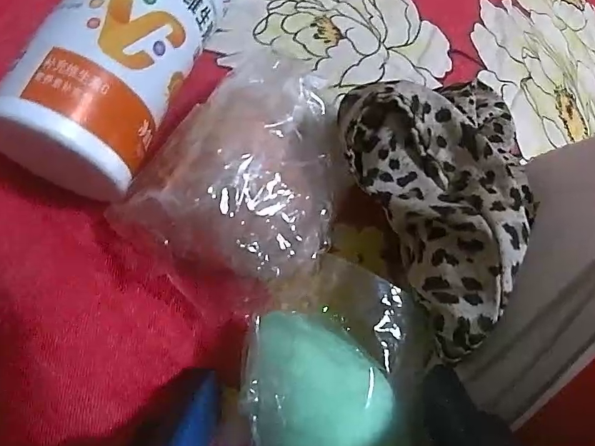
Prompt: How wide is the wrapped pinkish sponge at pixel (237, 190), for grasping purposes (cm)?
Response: around 4.8 cm

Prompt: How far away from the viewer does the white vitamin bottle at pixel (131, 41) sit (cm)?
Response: around 9.1 cm

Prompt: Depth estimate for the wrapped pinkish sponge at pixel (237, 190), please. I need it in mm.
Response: around 102 mm

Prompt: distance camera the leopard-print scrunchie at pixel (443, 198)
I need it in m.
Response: around 0.115 m

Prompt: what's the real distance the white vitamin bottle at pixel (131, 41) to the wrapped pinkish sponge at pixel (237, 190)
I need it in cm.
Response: around 4.8 cm

